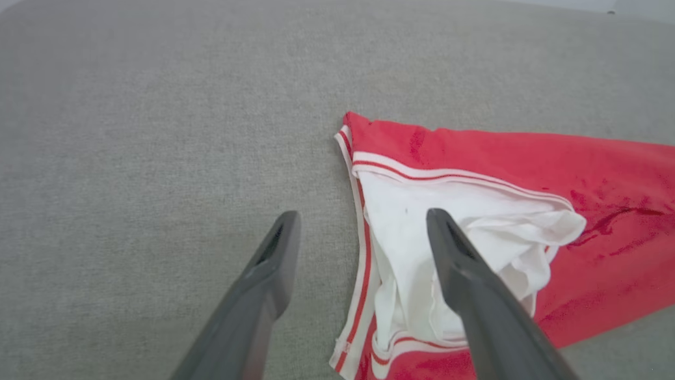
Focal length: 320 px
- Camera distance of the spot at (157, 338)?
- 19.1 cm
- Tell me if the garment located at (634, 205) is farther away than the spot at (482, 283). Return a boolean.
- true
- Distance of the spot at (112, 70) from the lens?
- 28.2 cm
- If you stretched a string from the garment located at (634, 205) straight to the spot at (112, 70), how long would it be?
- 44.9 cm
- How far is the spot at (160, 168) to the spot at (151, 258)?
- 6.5 cm
- From where this photo was taken, how far away is the spot at (160, 168)?
- 23.4 cm
- The spot at (410, 188) or the spot at (235, 83): which one is farther away from the camera?
- the spot at (235, 83)
